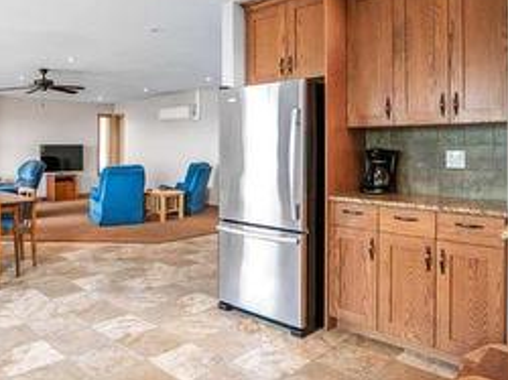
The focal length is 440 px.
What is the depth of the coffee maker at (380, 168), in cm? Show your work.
Opposite edges: (380, 147), (380, 194)
Real size ~ 31.9 cm
Apparent size = 194 - 147 = 47 px
Distance = focal length * real size / apparent size = 440 * 31.9 / 47 = 298.6 cm
